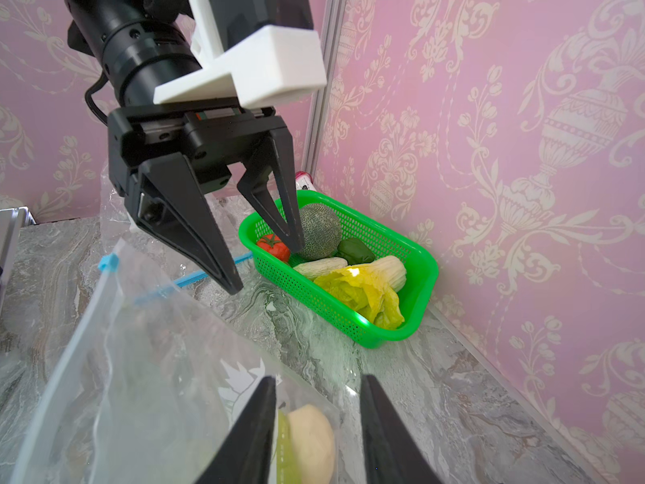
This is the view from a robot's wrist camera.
1. How far is point (349, 16) from where the picture was taken? Reply in plain English.
I'd say 67.6 cm.
2. What's the z-distance of point (20, 55) from the camera? Reply in plain English.
The depth is 45.5 cm.
3. Give an estimate of the distance between point (459, 358) and point (74, 205). Reply in plain English.
I get 91.0 cm.
4. Is it the case that point (497, 244) is closer to the camera than point (192, 59)?
no
5. In this image, which is closer: point (74, 205) or point (547, 236)? Reply in plain English.
Point (547, 236), by the look of it.
